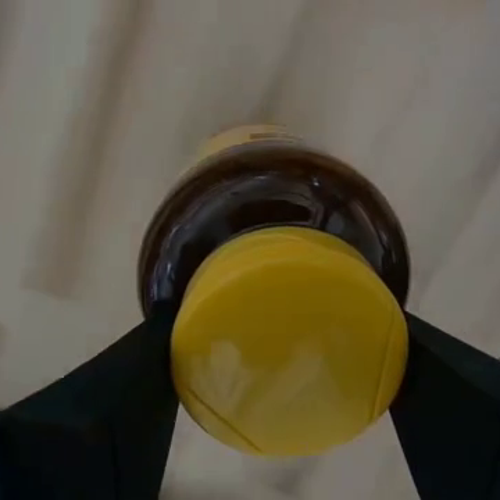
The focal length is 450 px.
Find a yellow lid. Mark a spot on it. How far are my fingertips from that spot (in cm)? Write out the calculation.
Where the fingertips would meet: at (286, 332), depth ≈ 11.0 cm
Yellow lid: at (289, 340), depth ≈ 8.3 cm
Forward = object depth - fingertip depth = 8.3 - 11.0 = -2.7 cm
Right of the fingertips ≈ -0.2 cm
Down from the fingertips ≈ -0.3 cm
Total distance = √(forward² + right² + down²) = √((-2.7)² + (-0.2)² + (-0.3)²) = 2.7 cm
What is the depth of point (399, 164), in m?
0.256
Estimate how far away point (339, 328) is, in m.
0.083
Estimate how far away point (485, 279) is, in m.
0.281
